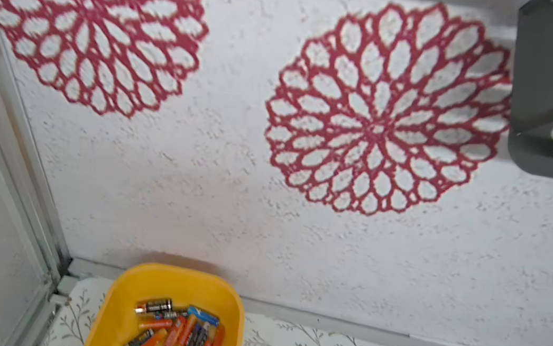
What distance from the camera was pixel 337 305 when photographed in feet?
1.635

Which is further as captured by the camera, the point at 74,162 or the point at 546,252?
the point at 546,252

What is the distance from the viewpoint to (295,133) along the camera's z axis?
13.31 inches

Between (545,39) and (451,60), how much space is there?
3.01 inches

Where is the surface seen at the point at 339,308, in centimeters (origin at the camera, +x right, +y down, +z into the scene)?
(8.0, 17.2, 50.2)

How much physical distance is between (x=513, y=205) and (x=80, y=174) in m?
0.454

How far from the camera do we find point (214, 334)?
44.0cm

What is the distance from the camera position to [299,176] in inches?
14.58

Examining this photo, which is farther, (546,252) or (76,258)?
(76,258)

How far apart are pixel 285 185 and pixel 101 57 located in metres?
0.213

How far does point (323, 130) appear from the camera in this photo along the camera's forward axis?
0.336 metres

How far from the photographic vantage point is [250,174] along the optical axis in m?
0.373

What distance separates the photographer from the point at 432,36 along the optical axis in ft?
0.920

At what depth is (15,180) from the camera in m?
0.369

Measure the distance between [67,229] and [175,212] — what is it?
0.560ft

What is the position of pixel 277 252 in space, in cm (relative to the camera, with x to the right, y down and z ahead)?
(-0.3, 9.2, 44.5)

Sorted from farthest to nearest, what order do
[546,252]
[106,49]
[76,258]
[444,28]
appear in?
[76,258]
[546,252]
[106,49]
[444,28]

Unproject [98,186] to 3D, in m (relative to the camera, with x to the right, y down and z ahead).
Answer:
(-0.214, 0.015, 0.398)

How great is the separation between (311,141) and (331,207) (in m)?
0.084

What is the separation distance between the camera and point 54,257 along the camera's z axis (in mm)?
454

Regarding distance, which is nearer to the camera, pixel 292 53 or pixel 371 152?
pixel 292 53

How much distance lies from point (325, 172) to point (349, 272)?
15.1 cm

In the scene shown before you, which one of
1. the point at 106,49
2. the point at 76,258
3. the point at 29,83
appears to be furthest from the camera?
the point at 76,258
